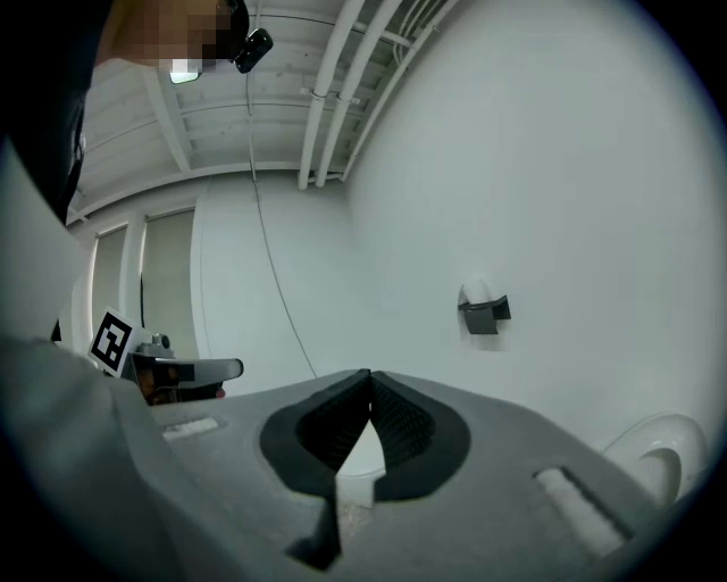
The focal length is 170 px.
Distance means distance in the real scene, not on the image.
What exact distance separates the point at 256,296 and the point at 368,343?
41.54 inches

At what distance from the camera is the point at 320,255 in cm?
155.0

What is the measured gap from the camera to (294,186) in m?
1.605

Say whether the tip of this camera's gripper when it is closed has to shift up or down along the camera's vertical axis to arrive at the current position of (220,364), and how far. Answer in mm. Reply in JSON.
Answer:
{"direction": "down", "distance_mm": 31}

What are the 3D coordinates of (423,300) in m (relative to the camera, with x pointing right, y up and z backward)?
(0.346, -0.076, -1.010)

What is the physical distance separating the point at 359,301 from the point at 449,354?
0.919 meters

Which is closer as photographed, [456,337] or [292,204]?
[456,337]

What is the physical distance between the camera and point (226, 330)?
3.685 feet

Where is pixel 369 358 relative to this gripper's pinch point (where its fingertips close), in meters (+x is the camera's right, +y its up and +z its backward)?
(0.042, -0.589, -1.389)

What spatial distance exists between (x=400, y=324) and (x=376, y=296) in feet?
1.212

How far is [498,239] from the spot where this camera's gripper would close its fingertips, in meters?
0.749

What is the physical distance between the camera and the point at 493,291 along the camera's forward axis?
620mm

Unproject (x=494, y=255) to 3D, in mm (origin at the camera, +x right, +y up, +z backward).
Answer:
(522, 133, -596)

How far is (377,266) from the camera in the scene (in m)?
1.423

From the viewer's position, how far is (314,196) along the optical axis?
1.666m

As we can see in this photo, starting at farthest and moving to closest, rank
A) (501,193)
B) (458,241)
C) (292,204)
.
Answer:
1. (292,204)
2. (458,241)
3. (501,193)

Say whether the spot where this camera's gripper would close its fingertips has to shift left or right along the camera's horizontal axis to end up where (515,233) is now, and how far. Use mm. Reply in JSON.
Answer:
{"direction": "right", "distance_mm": 563}

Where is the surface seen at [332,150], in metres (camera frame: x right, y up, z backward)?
(-0.292, 1.192, -1.245)

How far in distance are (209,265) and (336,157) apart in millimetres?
1688

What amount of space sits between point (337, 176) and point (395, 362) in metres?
1.922

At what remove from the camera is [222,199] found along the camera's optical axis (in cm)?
128.6

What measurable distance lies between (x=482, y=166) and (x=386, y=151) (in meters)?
0.804

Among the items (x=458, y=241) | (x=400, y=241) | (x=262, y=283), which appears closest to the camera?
(x=458, y=241)

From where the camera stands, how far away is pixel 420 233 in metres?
0.951

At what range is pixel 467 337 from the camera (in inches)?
29.94

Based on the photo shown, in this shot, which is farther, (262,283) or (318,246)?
(318,246)

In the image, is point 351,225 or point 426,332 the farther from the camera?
point 351,225
